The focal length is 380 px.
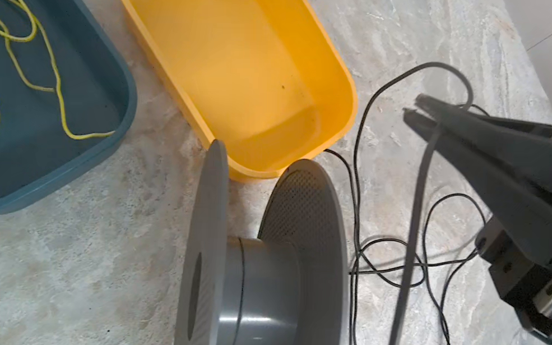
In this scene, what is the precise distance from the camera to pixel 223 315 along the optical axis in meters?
0.223

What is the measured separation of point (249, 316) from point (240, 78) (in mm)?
262

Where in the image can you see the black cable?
(410, 263)

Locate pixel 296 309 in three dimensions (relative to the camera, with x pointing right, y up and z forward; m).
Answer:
(0.014, -0.082, 0.233)

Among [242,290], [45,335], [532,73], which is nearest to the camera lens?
[242,290]

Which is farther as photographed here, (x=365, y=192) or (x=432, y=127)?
(x=365, y=192)

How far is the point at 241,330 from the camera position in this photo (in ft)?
0.740

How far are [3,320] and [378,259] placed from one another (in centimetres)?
34.8

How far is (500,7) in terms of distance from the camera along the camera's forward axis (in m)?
0.609

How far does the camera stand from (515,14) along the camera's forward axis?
67.1 centimetres

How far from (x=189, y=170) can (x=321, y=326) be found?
8.89 inches

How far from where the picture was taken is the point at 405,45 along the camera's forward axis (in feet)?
1.699

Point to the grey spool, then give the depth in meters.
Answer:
(261, 298), 0.230 meters

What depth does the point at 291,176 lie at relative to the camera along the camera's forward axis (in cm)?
28.2

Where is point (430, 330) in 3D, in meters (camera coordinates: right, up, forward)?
(0.184, -0.177, 0.418)

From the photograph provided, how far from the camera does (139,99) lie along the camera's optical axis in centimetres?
38.6

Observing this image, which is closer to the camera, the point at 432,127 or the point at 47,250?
the point at 432,127

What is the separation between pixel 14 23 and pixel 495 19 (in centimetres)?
64.0

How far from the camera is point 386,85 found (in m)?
0.487
